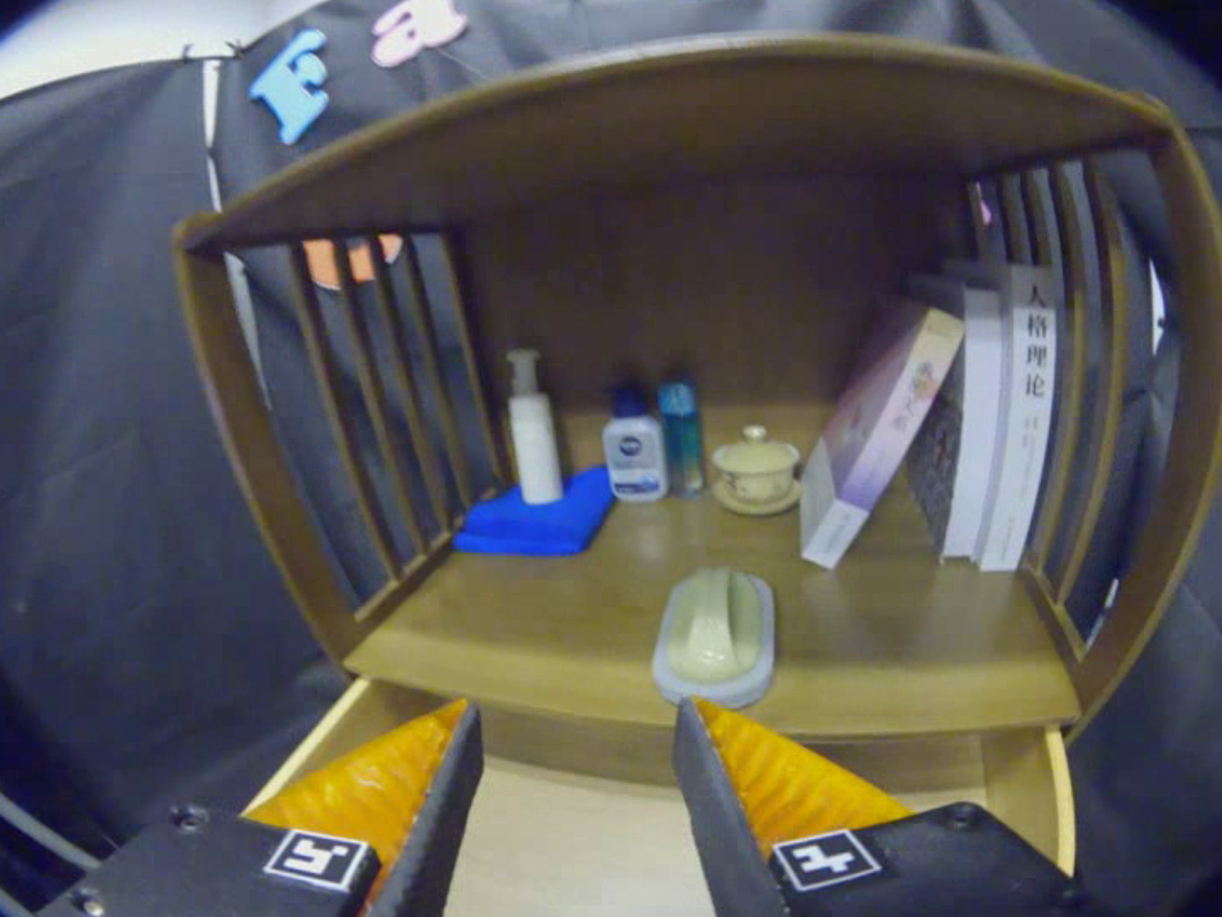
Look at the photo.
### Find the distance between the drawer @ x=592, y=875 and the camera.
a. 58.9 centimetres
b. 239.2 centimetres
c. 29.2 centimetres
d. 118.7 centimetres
c

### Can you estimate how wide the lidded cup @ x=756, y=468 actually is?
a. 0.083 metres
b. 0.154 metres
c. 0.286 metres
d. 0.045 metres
a

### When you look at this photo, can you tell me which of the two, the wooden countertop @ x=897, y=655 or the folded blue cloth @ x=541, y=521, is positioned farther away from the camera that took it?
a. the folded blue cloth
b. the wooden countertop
a

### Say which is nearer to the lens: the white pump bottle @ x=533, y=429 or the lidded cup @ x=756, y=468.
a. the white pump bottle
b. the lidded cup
b

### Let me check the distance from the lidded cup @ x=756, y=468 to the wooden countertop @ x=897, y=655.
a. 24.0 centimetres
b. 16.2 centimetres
a

